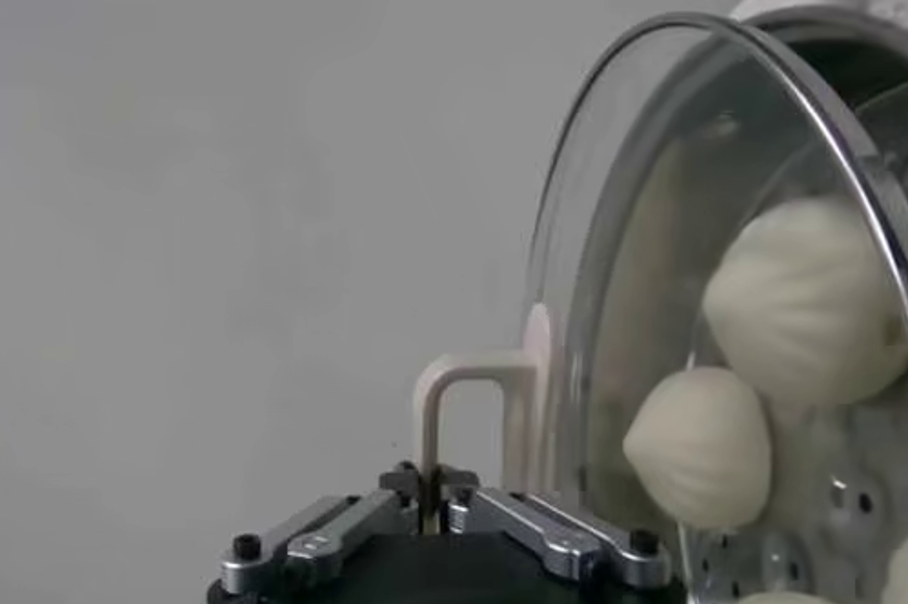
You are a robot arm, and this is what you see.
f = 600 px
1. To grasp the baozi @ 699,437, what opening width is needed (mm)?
The baozi @ 699,437: about 65 millimetres.
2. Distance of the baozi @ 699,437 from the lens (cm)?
The camera is 27.1 centimetres from the baozi @ 699,437.
